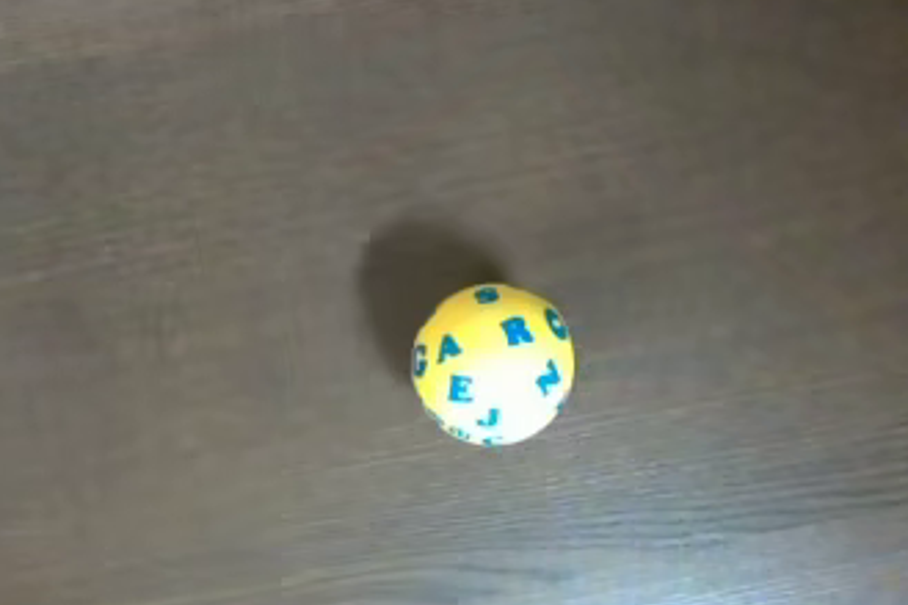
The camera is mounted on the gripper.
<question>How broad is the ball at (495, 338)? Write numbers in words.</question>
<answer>six centimetres</answer>
